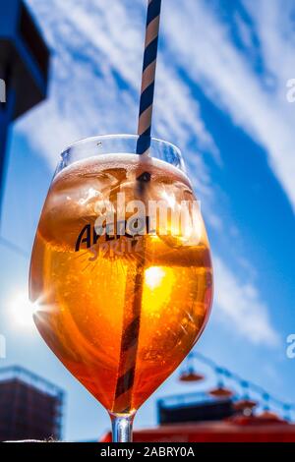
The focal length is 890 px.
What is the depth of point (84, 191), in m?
0.450
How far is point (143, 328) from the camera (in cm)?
41.5
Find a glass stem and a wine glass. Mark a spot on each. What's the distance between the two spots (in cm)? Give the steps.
Glass stem: at (122, 428), depth ≈ 39.2 cm
Wine glass: at (121, 270), depth ≈ 41.7 cm
Offset in the image plane ≈ 6.8 cm
Depth offset = 41.7 − 39.2 = 2.5 cm
Distance = √(offset in the image plane² + depth offset²) = √(6.8² + 2.5²) = 7.2 cm
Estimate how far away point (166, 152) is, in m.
0.486
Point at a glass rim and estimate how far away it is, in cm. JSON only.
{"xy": [118, 137], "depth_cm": 46.9}
